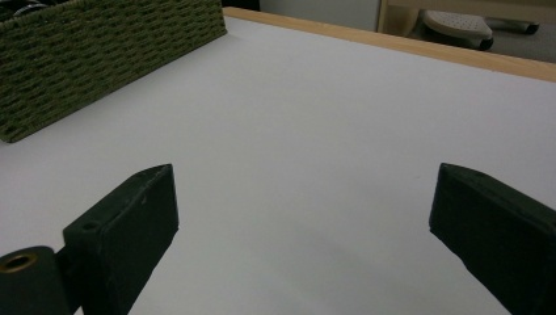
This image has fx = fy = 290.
What depth does the camera see the surface at (x=399, y=159) at? Answer in cm.

Roughly 26.5 cm from the viewpoint.

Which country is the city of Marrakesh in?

Morocco

I wonder if the surface at (x=316, y=294) is further away from the camera than the surface at (x=283, y=97). Answer yes or no.

No

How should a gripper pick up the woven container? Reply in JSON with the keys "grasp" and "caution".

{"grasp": "Pinch one wall at the rim and lift slowly", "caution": "Keep it level so nothing inside spills, and don't squeeze hard enough to crush the weave"}

How much extra distance from the camera does the basket at (x=112, y=59) have compared with the surface at (x=172, y=282)? Answer in cm.

That's about 19.1 cm.

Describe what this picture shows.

Two dark gripper fingers reach over a mostly empty white tabletop with a wood-coloured edge, with a green woven basket at the upper left.

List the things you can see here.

A green woven basket, a white tabletop with a wood-coloured edge, two dark gripper fingers, and part of what looks like a wheeled chair base in the background.

